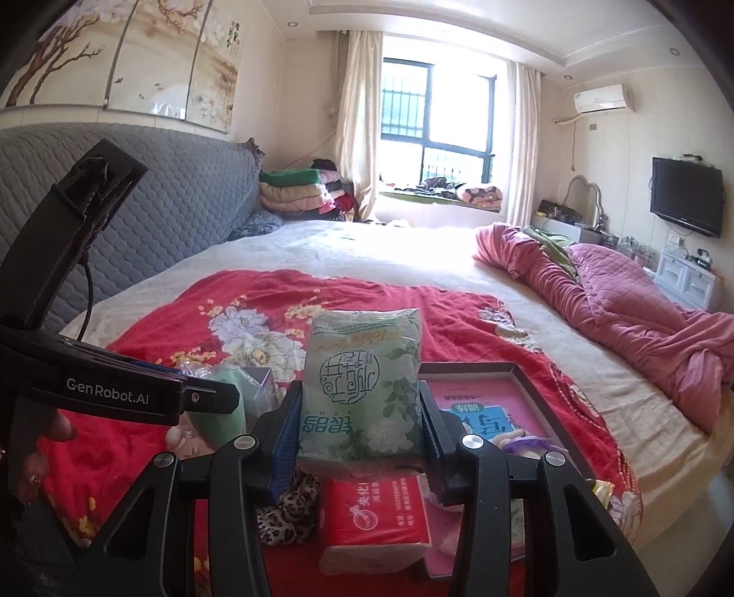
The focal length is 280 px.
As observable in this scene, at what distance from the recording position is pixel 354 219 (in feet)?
8.642

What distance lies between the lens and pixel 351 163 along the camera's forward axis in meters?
2.496

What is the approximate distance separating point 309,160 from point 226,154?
4.633ft

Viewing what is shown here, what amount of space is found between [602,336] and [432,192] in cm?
286.4

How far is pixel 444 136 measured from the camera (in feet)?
10.154

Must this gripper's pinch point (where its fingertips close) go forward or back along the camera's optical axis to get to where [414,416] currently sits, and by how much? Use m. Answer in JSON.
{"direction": "back", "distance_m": 0.034}

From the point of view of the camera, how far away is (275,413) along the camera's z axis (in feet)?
0.309

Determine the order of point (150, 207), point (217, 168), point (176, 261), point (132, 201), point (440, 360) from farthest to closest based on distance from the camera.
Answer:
point (217, 168)
point (176, 261)
point (150, 207)
point (132, 201)
point (440, 360)

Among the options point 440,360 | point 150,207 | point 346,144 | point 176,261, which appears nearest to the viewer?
point 440,360

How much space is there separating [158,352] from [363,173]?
258.4cm

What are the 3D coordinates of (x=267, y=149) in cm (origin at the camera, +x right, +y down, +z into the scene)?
(-91.5, -159.6, 230.3)

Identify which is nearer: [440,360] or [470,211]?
[440,360]

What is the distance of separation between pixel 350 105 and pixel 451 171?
1702 millimetres

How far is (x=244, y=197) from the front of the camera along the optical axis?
4.924 feet

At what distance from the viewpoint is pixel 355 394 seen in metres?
0.103

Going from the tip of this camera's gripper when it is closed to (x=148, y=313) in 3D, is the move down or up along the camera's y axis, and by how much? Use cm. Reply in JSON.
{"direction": "up", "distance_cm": 3.9}

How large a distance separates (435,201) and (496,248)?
6.636 feet

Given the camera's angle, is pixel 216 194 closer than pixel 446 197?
Yes

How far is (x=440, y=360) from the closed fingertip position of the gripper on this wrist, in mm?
377

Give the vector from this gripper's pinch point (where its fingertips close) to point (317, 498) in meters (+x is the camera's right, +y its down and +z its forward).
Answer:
(-0.039, 0.120, 0.074)

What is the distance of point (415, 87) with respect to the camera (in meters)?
2.766

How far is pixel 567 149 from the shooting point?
2288mm

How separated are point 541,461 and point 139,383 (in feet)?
0.439

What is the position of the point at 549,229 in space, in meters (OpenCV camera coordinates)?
(2.012, -0.912, 2.458)

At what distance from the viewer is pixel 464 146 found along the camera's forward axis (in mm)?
3141

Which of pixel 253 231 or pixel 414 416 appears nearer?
pixel 414 416

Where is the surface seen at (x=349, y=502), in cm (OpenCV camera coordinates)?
(-0.9, 12.9, 16.4)
